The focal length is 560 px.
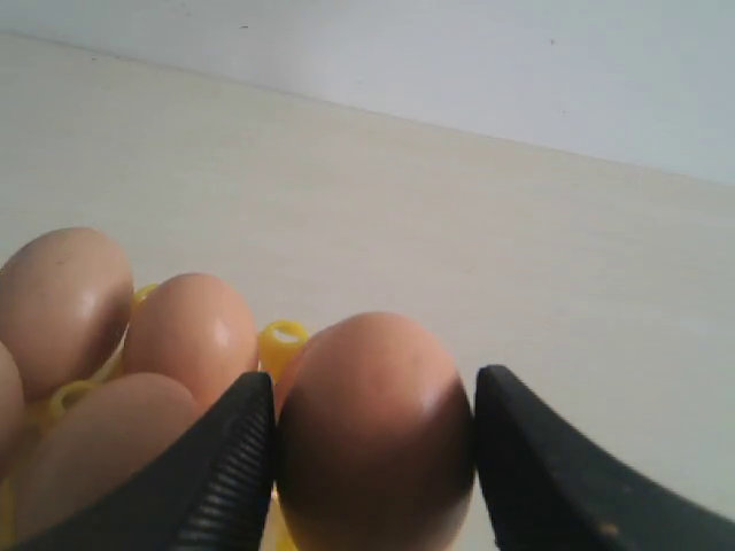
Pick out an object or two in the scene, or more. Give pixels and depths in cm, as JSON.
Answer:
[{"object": "brown egg", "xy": [372, 448], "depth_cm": 10.2}]

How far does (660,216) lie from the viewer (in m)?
0.397

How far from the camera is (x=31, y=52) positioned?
1.296 feet

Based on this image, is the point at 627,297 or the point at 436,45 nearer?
the point at 627,297

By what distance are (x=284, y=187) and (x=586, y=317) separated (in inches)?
7.33

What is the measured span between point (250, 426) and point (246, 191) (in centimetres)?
24.6

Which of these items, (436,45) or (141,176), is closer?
(141,176)

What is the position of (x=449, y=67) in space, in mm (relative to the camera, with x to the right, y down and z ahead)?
(59, -131, 399)

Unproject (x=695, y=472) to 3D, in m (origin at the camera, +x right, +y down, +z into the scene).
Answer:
(0.144, 0.095, 0.248)

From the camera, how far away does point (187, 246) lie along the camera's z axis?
0.288 meters

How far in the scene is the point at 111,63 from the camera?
1.325 ft

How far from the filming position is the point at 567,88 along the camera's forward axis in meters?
0.403

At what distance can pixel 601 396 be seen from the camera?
269 mm

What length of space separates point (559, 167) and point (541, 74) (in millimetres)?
69

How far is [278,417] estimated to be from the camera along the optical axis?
12.1 centimetres

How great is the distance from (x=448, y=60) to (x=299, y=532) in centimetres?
35.0

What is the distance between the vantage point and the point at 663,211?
402 mm

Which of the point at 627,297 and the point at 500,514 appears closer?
the point at 500,514
